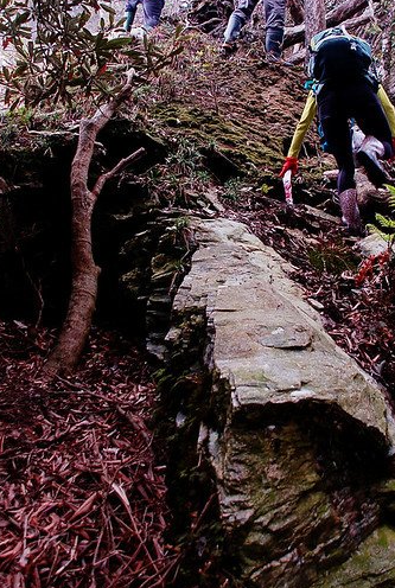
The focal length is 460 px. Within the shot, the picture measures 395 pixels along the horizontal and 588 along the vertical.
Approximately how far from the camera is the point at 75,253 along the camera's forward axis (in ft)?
11.8

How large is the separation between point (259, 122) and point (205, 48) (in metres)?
2.42

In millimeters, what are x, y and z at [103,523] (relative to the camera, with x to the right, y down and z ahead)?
(-400, 981, 2179)

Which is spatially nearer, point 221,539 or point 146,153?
point 221,539

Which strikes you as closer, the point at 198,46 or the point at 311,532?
the point at 311,532

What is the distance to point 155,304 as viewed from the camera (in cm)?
314

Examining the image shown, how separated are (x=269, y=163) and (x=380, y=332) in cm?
308

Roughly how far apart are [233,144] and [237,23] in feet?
12.2

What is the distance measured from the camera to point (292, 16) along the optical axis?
917 centimetres

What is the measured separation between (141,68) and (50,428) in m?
2.49

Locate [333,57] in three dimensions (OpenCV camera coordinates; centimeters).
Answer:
(131, -227, 404)

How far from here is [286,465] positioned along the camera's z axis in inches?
71.8

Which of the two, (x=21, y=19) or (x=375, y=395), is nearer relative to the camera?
(x=375, y=395)

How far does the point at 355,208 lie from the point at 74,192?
263cm

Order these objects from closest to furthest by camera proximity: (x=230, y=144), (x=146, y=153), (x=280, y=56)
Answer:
(x=146, y=153) → (x=230, y=144) → (x=280, y=56)

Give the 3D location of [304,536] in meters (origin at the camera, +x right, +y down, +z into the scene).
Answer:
(0.38, 0.84, 1.72)

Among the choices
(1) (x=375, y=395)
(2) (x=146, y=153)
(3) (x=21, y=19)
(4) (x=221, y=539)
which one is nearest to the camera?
(4) (x=221, y=539)

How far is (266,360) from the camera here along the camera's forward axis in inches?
83.0

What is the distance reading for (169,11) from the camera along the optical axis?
39.4 ft

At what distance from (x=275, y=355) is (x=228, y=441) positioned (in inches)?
19.3

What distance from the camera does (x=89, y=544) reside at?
209cm

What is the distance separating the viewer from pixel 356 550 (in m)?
1.79

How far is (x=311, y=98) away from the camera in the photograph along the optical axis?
4504 mm
